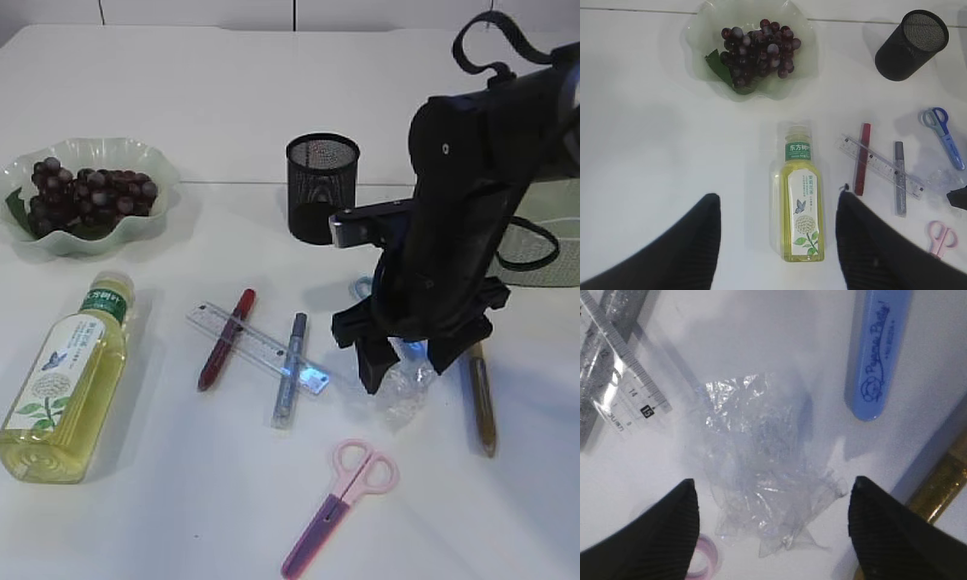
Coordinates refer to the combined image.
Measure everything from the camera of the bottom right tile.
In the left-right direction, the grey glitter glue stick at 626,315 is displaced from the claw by 63 mm to the left.
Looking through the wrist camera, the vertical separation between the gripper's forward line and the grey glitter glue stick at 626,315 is 62 mm up.
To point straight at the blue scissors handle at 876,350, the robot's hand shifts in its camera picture up.
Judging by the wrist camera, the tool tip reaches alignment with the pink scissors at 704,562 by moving down.
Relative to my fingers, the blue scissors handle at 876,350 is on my right.
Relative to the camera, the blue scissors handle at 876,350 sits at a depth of 130 mm.
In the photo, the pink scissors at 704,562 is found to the left of the gripper.
